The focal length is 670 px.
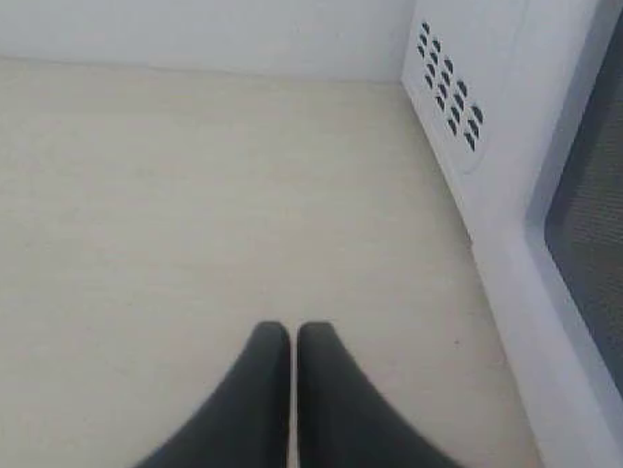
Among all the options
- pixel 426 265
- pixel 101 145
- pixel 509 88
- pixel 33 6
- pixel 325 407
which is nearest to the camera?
pixel 325 407

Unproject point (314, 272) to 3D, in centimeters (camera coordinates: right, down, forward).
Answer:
(0.2, 2.4, 42.2)

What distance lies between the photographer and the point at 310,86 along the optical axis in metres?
0.653

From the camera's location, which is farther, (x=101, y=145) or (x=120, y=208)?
(x=101, y=145)

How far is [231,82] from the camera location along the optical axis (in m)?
0.647

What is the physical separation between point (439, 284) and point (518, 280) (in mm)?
62

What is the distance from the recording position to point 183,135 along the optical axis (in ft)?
1.805

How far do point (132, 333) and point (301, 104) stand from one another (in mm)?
321

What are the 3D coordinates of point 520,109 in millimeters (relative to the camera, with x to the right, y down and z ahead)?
(116, -69, 376)

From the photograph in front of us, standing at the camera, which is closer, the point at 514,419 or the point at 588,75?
the point at 588,75

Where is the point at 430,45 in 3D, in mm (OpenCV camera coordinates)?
(99, -157, 561)

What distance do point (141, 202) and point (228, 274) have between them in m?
0.099

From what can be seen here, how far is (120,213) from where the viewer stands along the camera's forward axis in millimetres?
455

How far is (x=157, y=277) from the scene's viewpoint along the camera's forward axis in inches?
15.94

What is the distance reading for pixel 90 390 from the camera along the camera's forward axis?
1.089ft

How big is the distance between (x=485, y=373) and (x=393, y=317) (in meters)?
0.060

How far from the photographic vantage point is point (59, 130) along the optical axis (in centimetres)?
54.1

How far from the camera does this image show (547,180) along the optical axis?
0.351 m

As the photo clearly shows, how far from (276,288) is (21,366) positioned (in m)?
0.146

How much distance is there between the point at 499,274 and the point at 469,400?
0.279 ft

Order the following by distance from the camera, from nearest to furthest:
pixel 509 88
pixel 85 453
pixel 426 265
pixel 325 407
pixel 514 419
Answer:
pixel 325 407 → pixel 85 453 → pixel 514 419 → pixel 509 88 → pixel 426 265

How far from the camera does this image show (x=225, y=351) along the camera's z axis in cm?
36.1
